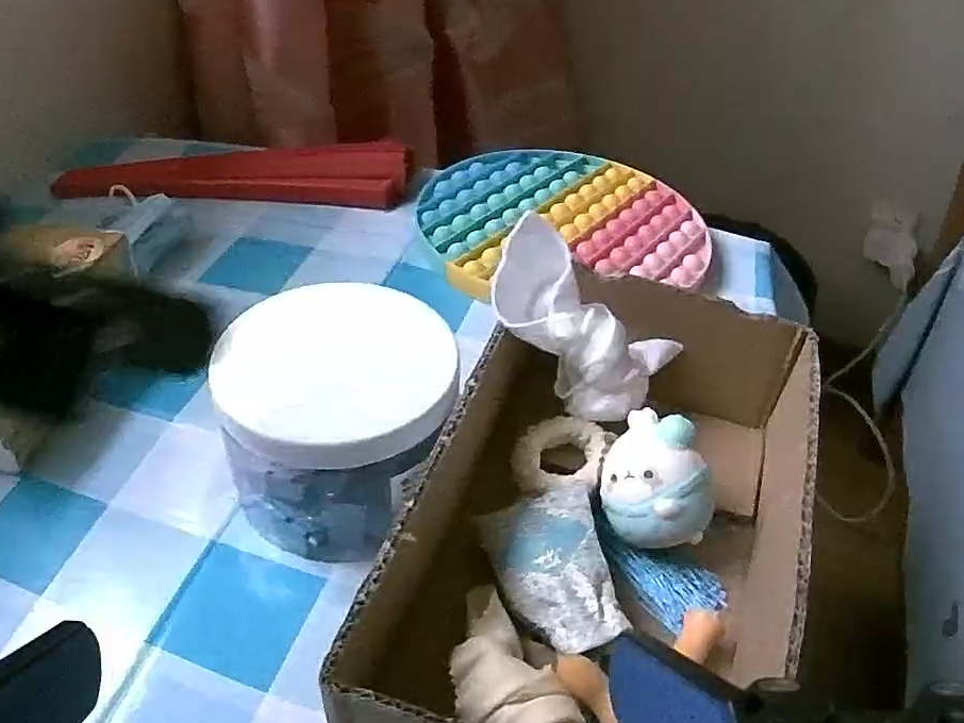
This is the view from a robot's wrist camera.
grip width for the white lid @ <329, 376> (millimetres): 93
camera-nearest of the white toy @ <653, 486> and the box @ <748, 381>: white toy
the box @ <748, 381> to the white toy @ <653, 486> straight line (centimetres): 9.8
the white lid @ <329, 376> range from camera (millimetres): 291
